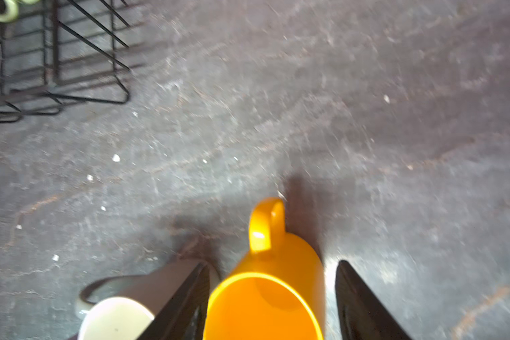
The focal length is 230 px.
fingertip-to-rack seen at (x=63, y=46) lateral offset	Left: 299 millimetres
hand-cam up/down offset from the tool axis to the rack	Up: 65 millimetres
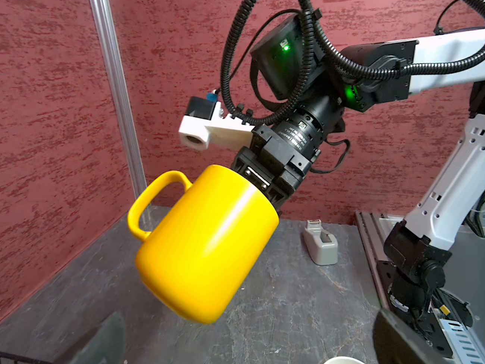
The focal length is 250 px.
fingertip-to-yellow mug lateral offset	Left: 34 millimetres
